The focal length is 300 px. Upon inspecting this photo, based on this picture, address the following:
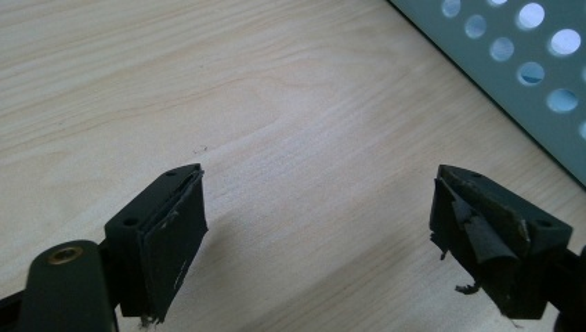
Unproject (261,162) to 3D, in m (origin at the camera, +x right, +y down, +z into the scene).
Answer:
(-0.013, -0.002, 0.127)

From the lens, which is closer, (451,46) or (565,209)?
(565,209)

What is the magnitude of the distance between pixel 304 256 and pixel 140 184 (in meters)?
0.07

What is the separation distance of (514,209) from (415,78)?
9.9 cm

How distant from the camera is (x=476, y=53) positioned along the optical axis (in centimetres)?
13.6

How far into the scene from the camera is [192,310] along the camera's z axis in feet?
0.34

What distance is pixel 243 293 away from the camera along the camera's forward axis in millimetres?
106

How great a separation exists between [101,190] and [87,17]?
0.333 feet

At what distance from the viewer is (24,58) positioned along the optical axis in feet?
0.47

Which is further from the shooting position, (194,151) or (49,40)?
(49,40)

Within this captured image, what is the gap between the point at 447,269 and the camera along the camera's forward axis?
113 mm

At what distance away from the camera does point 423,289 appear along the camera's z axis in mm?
109

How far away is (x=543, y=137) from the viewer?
127 mm

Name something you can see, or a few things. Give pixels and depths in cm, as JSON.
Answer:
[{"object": "basket wall", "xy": [525, 76], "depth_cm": 12.3}]

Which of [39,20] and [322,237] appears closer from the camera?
[322,237]

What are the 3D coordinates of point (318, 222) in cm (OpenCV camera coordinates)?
(1.0, 2.2, 11.8)

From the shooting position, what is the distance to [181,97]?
13.9 centimetres

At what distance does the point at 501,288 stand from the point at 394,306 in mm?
45
